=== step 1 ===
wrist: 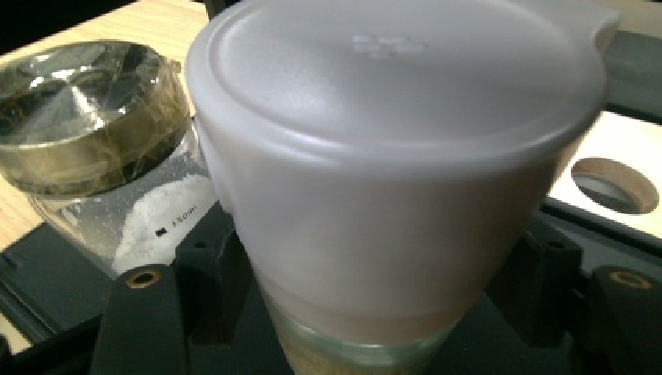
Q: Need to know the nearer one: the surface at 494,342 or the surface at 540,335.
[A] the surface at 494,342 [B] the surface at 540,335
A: [B] the surface at 540,335
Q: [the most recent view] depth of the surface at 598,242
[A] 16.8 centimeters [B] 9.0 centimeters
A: [A] 16.8 centimeters
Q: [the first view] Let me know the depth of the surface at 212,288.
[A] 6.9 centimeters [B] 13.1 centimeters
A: [A] 6.9 centimeters
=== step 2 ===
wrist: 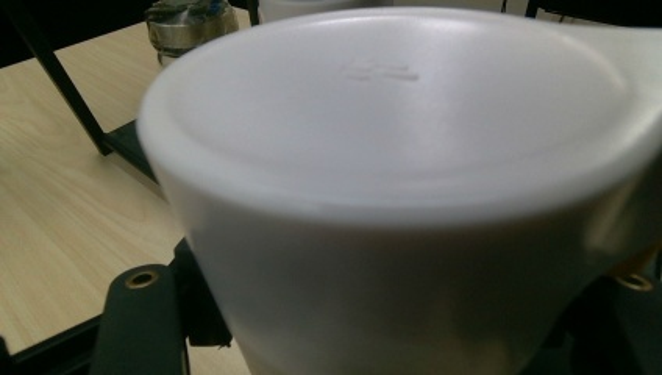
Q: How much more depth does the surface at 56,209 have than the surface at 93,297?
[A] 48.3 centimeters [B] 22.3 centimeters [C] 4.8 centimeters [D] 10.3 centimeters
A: [C] 4.8 centimeters
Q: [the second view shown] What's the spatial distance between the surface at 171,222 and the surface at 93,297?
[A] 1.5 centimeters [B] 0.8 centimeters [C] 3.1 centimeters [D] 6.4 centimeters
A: [D] 6.4 centimeters
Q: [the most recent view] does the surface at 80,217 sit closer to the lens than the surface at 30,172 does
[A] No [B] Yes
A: [B] Yes
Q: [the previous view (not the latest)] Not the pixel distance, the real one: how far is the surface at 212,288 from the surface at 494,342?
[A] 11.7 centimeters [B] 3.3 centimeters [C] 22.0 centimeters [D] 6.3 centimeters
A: [A] 11.7 centimeters
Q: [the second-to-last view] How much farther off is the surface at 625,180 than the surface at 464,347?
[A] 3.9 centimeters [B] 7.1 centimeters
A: [B] 7.1 centimeters
